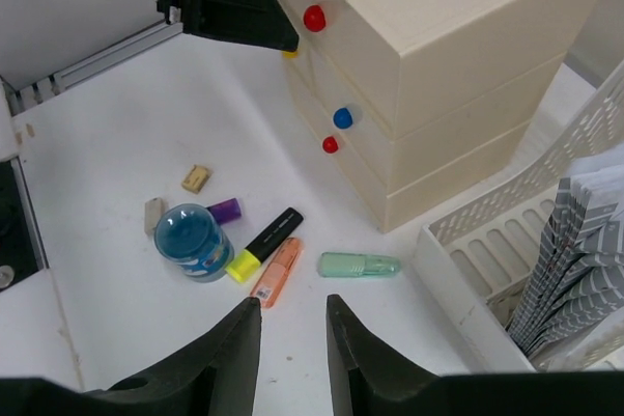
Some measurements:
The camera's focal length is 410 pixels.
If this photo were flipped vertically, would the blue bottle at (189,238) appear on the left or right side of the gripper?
left

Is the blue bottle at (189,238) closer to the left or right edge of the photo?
left

